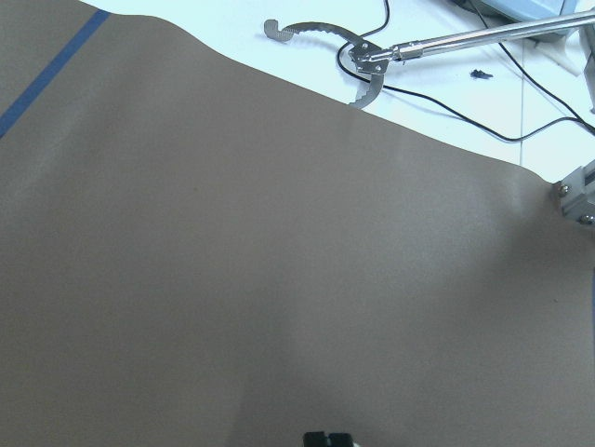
Q1. Can you tell me which is farther away, point <480, 245> or point <56, 249>?
A1. point <480, 245>

Q2. need distance point <226, 178> to point <221, 193>
Use cm.
A2. 1.2 cm

Q3. Length of the straight line joining point <419, 313> and point <125, 167>? Use cm.
A3. 20.0 cm

Q4. please estimate depth for point <226, 178>
Use cm.
A4. 27.6 cm

Q5. How far off is point <480, 245> from point <8, 116>? Use cm.
A5. 31.2 cm

